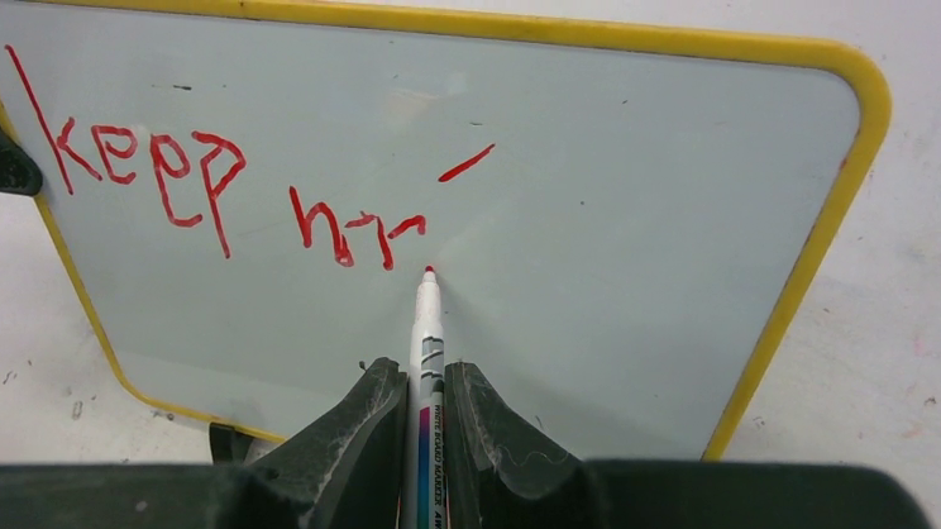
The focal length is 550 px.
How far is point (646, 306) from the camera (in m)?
0.192
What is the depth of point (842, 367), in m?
0.292
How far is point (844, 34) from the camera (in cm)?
39.3
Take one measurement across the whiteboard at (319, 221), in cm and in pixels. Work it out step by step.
True size: about 30.4 cm
Edge pixels: (39, 203), (822, 254)
Size in the image = sqrt((822 - 39)^2 + (254 - 203)^2) = 785 px
